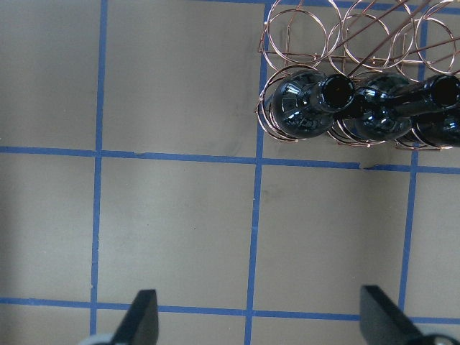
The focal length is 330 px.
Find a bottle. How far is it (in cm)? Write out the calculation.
Pixel: (307, 98)
Opposite edges: (284, 79), (334, 120)
Apparent size = sqrt((334 - 284)**2 + (120 - 79)**2) = 65 px
Real size ~ 6.9 cm
Distance = focal length * real size / apparent size = 330 * 6.9 / 65 = 35.0 cm
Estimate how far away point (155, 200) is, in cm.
50.8
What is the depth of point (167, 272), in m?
0.516
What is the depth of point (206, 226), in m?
0.511
